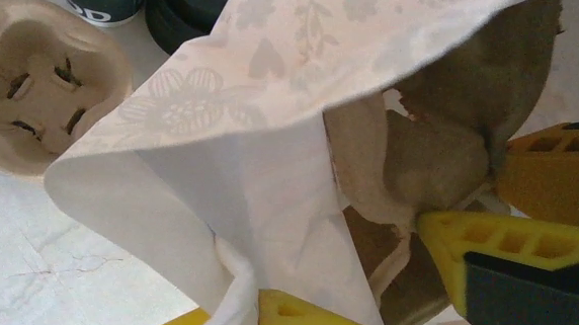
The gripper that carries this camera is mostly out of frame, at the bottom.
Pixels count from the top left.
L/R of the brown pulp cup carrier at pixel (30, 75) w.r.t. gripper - Left.
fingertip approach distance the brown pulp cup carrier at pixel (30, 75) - 21.3 cm.
